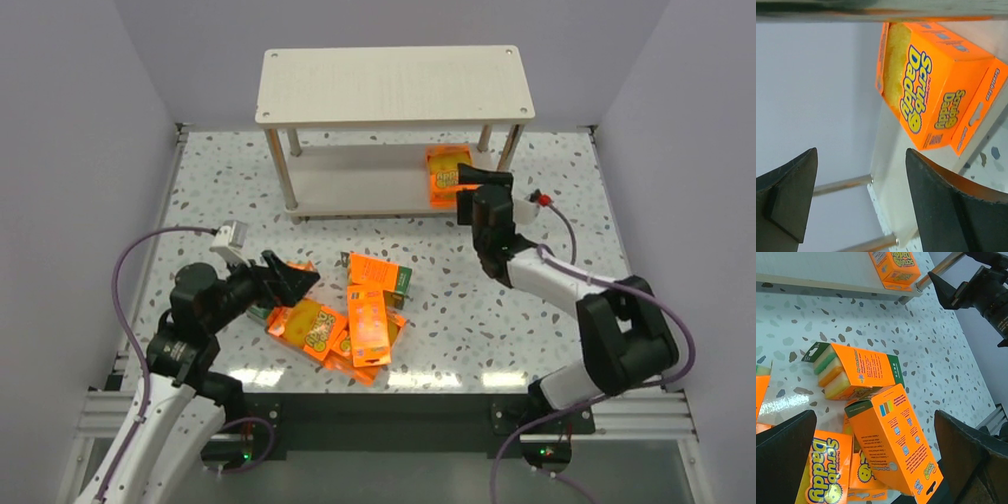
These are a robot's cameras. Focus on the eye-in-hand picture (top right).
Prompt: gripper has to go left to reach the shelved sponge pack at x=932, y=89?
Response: No.

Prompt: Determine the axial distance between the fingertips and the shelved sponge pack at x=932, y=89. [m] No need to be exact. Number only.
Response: 0.06

